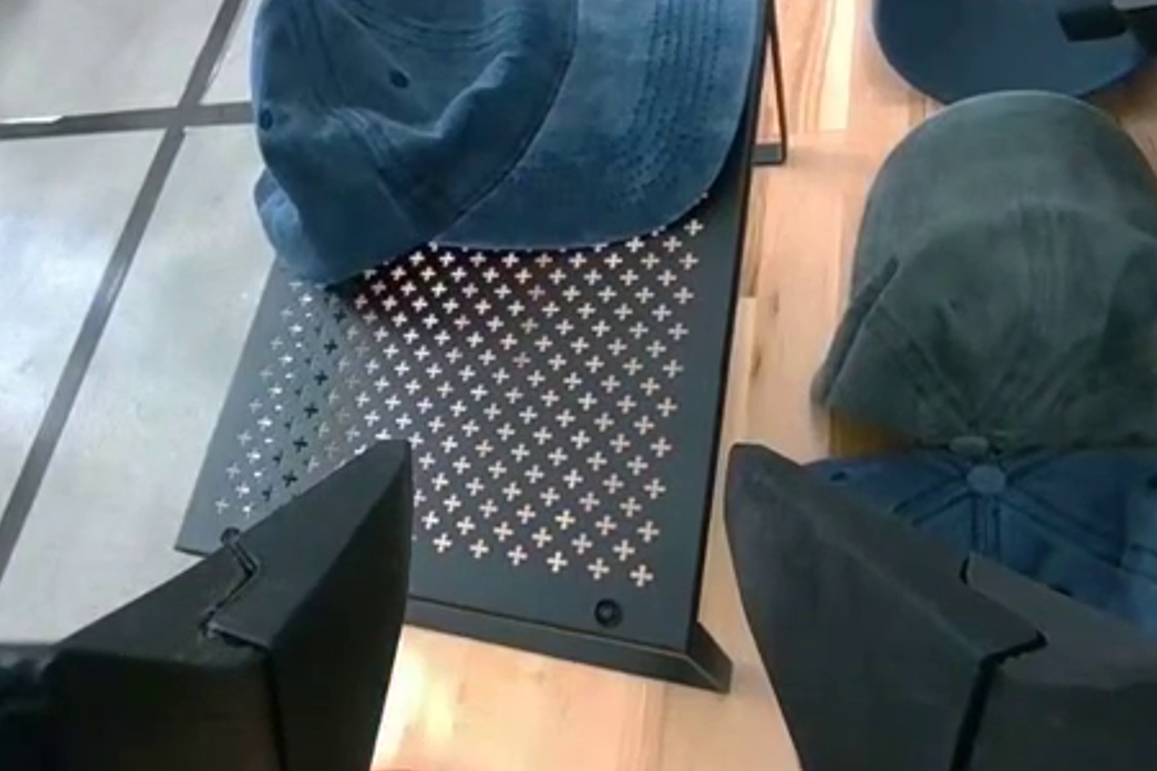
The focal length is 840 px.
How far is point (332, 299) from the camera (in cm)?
40.4
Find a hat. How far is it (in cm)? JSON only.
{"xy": [502, 101], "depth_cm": 35.1}
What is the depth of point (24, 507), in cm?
180.1
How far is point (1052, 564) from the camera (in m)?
0.37
